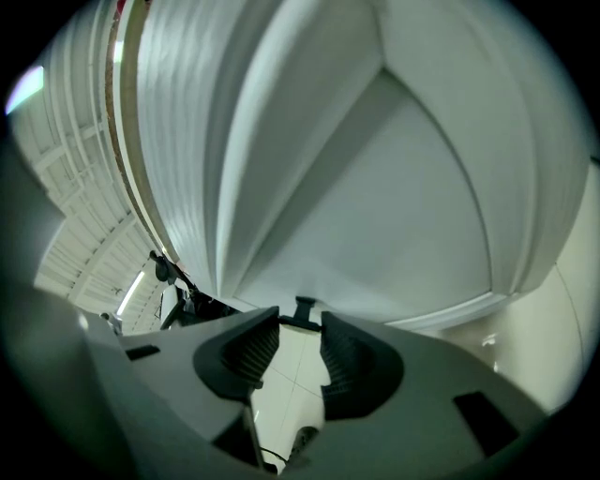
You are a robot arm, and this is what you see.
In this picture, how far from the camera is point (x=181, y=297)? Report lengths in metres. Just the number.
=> 0.716
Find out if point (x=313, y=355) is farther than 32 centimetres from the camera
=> yes
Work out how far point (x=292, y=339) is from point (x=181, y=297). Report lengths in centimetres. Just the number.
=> 74.2
